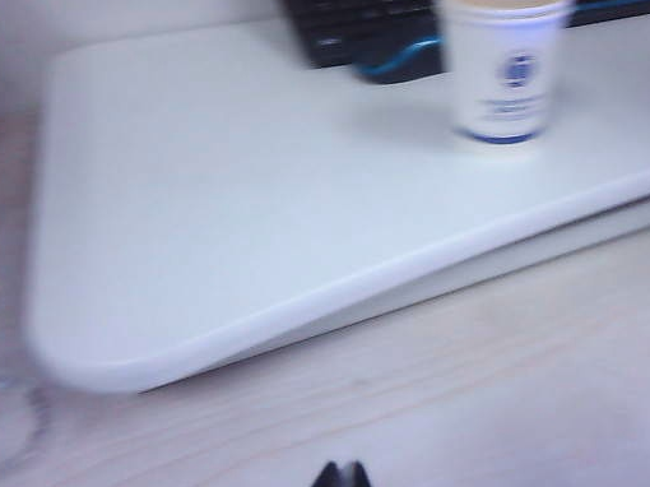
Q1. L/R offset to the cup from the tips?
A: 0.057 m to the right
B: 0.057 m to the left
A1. A

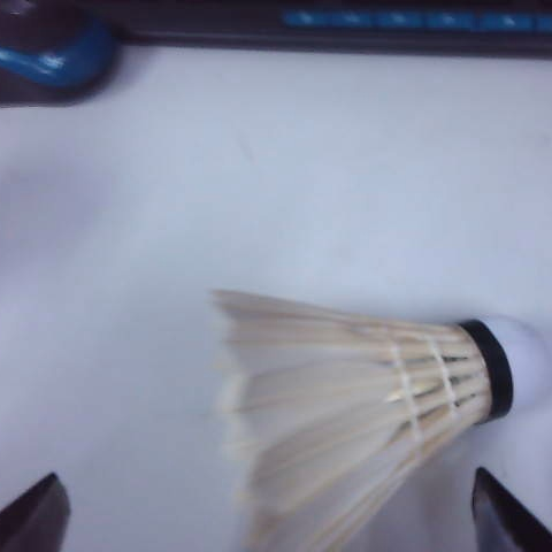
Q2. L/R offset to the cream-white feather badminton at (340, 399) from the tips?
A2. 0.014 m to the right

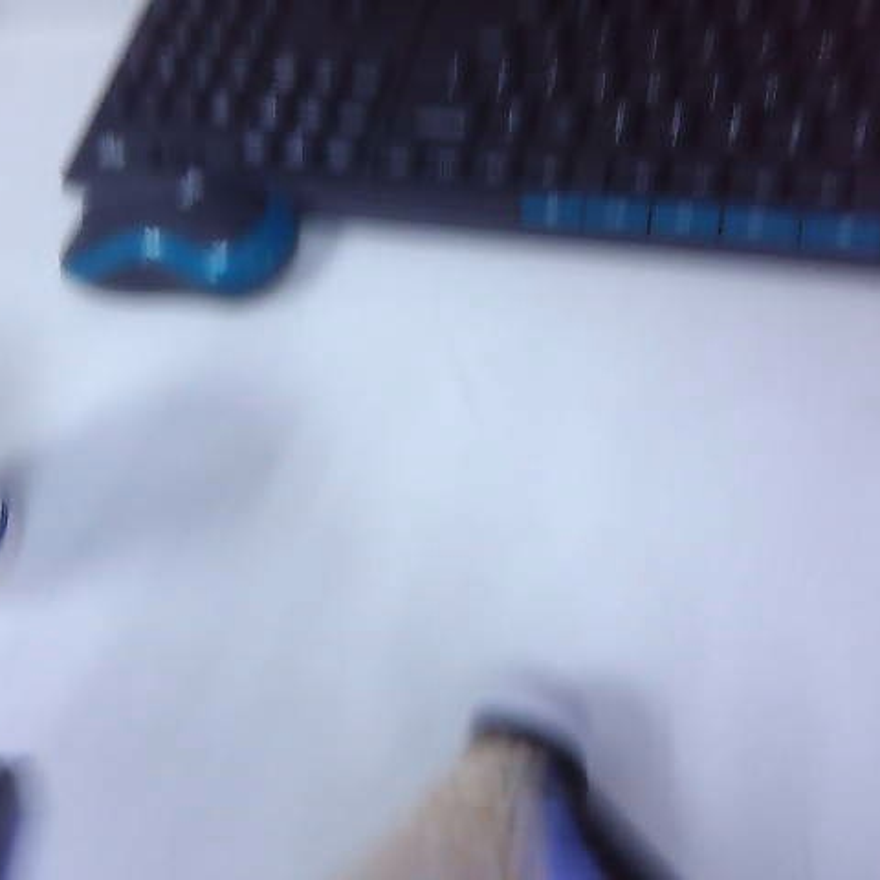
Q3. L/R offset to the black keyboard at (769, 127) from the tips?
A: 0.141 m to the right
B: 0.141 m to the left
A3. A

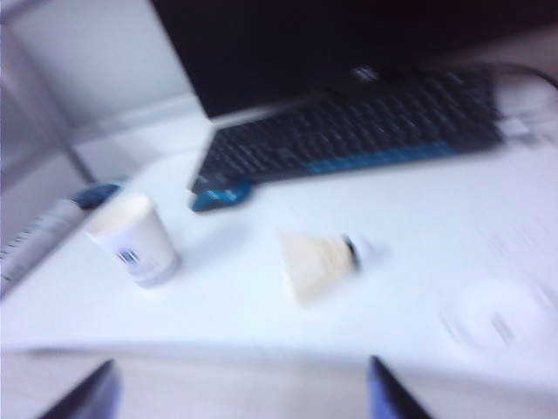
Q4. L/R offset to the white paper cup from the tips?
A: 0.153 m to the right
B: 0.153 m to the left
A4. B

